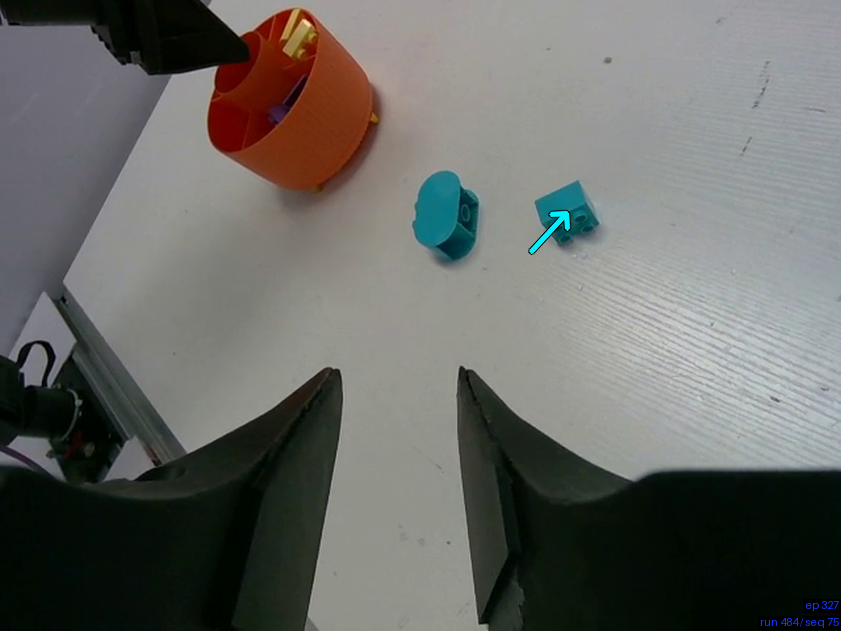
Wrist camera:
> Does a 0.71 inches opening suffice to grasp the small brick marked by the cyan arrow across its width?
no
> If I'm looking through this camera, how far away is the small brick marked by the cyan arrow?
13.2 inches
